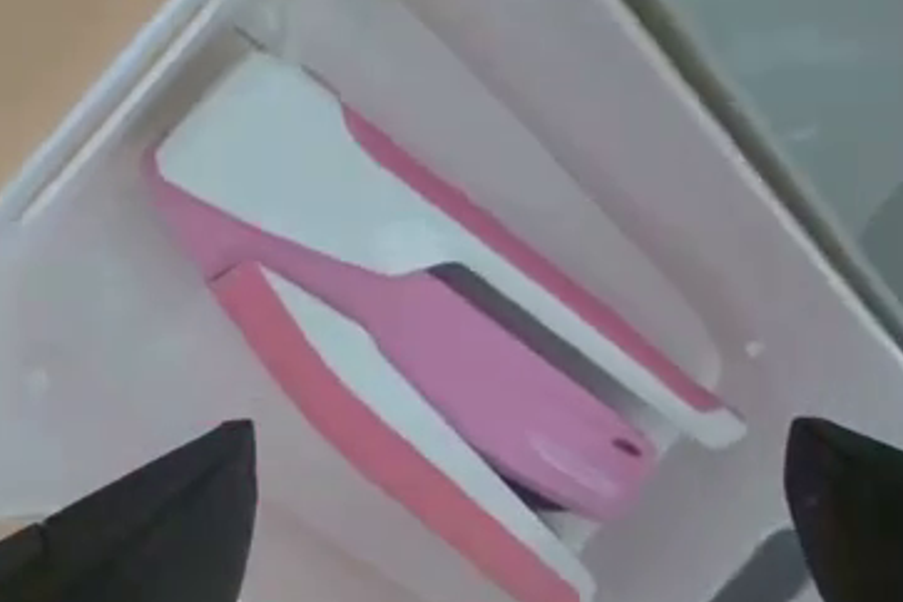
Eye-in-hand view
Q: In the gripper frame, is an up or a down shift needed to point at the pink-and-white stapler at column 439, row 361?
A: Down.
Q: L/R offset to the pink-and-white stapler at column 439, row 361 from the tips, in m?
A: Left 0.014m.
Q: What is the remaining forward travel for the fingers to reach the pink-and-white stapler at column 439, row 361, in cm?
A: 8.0cm.
